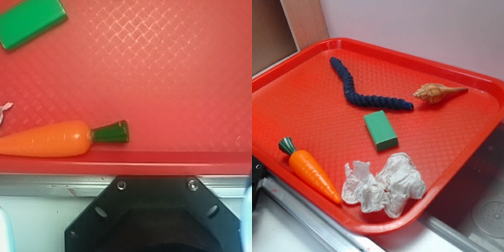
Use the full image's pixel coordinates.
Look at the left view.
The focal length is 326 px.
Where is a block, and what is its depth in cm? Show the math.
Position in the image: (29, 17)
Opposite edges: (19, 3), (37, 34)
Apparent span = sqrt((37 - 19)^2 + (34 - 3)^2) = 36 px
Real span ≈ 3.2 cm
Depth = focal length * real span / apparent span = 326 * 3.2 / 36 = 29.0 cm
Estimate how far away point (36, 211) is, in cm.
28.2
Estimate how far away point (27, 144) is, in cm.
27.0
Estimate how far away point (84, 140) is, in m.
0.270
